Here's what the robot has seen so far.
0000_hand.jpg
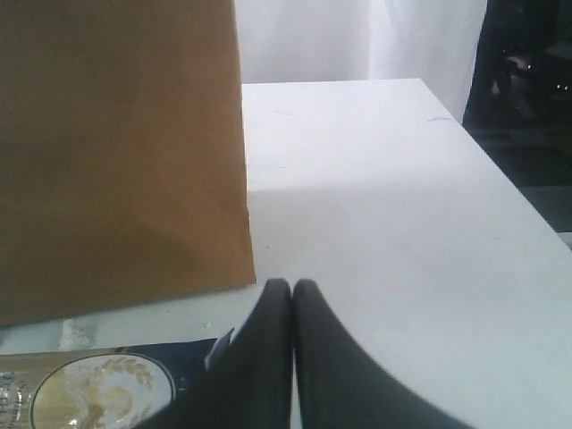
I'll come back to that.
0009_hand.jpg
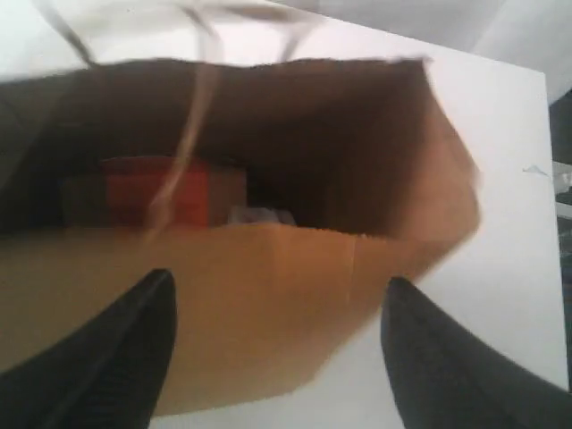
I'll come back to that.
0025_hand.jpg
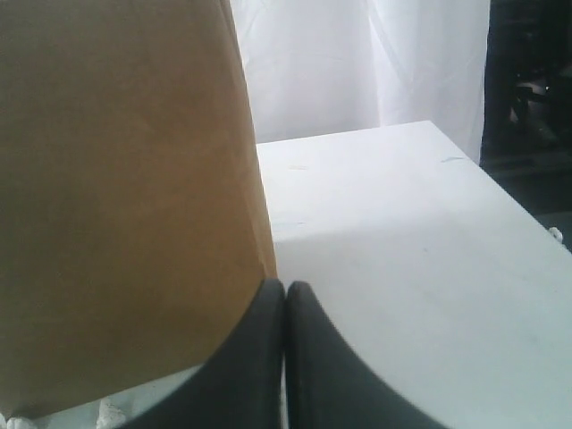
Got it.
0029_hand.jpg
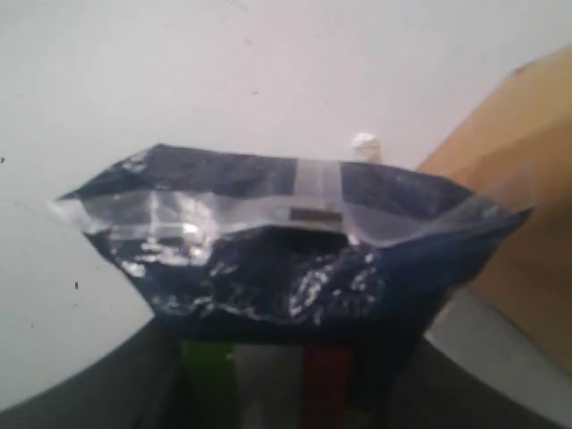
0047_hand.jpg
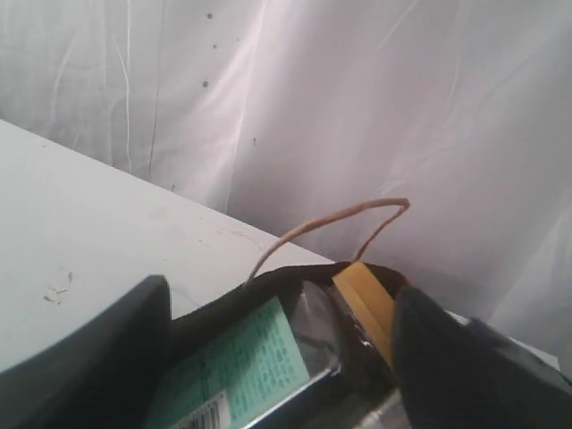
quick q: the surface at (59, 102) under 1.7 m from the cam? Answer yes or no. yes
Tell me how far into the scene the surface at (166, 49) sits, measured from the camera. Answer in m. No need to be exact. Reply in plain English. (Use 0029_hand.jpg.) The surface at (166, 49) sits about 0.30 m away.
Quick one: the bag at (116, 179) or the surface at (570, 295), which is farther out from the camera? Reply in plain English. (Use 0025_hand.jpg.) The surface at (570, 295) is deeper.
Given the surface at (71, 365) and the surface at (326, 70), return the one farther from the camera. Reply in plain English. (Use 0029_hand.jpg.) The surface at (326, 70) is the more distant one.
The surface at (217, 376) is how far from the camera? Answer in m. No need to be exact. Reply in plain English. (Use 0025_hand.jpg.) Its depth is about 0.07 m.
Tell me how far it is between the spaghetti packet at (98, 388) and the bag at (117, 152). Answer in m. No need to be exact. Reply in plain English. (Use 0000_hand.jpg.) Best guess: 0.15 m.
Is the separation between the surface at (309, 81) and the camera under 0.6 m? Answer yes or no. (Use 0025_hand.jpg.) no
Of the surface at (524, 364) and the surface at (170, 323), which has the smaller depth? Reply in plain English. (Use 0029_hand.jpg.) The surface at (170, 323) is in front.
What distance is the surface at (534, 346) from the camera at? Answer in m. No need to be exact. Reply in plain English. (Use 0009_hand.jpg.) The camera is 0.43 m from the surface at (534, 346).
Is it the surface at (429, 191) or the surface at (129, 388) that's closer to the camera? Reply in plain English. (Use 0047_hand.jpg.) The surface at (129, 388) is closest.
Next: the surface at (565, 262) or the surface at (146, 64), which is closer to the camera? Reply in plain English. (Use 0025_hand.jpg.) It's the surface at (146, 64).
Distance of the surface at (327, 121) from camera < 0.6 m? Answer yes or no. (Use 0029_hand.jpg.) yes
